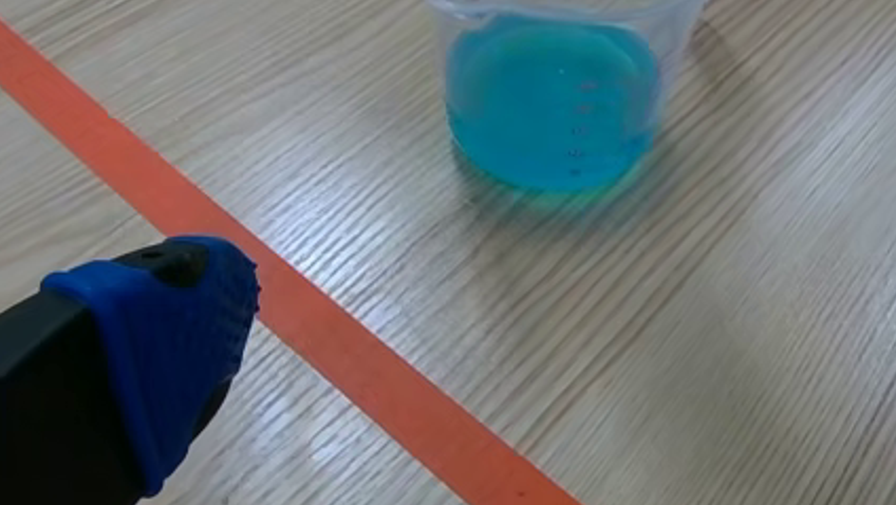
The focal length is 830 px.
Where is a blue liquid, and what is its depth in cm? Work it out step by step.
Location: (552, 102)
Edges: (448, 94), (657, 116)
Span in pixels = √((657 - 448)² + (116 - 94)²) = 210 px
Real span ≈ 6.9 cm
Depth = focal length · real span / span in pixels = 830 · 6.9 / 210 = 27.3 cm
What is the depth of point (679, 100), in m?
0.32
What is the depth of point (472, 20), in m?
0.24
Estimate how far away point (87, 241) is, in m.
0.27
